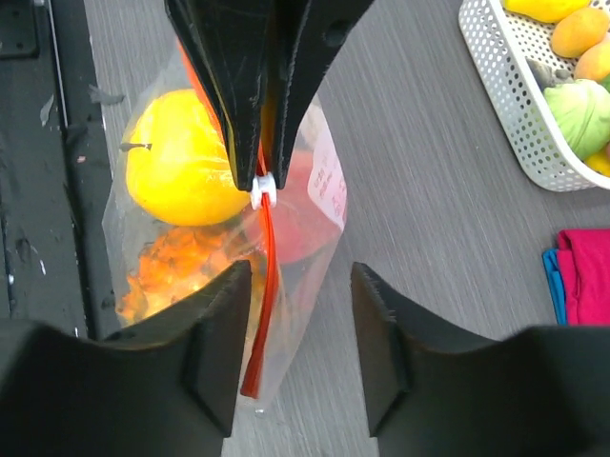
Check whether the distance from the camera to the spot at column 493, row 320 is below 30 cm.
no
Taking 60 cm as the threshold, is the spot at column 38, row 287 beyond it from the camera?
no
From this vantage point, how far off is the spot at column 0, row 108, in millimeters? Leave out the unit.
375
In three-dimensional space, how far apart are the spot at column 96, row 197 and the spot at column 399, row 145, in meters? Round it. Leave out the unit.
0.35
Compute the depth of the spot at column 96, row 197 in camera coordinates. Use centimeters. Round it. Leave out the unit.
38
